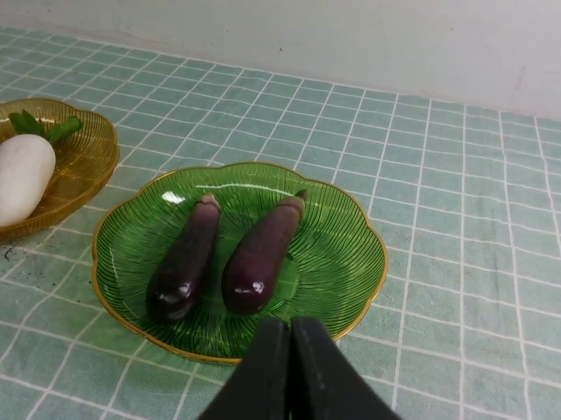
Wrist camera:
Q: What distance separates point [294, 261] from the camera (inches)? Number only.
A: 19.7
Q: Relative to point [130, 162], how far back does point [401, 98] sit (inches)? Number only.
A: 7.0
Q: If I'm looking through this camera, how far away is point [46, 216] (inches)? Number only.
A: 18.7
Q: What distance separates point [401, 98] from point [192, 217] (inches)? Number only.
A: 17.6
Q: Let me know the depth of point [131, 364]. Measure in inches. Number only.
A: 15.4
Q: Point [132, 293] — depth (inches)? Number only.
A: 17.4
